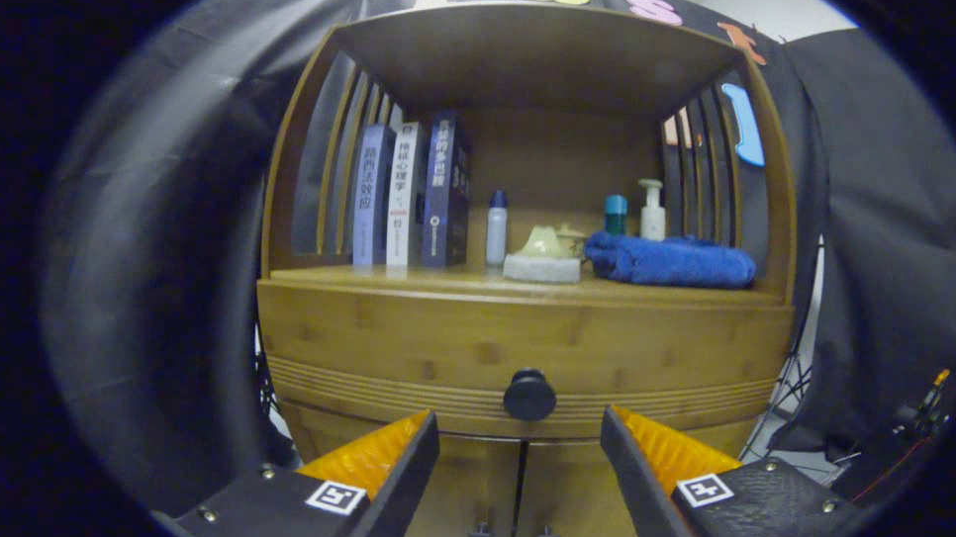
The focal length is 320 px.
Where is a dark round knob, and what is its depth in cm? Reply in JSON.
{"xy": [527, 395], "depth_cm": 21.4}
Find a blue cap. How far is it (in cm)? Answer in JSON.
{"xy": [616, 204], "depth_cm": 49.8}
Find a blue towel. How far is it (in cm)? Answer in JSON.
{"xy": [682, 261], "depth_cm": 30.1}
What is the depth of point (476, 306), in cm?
24.1
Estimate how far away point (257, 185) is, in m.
0.491
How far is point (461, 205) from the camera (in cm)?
51.7
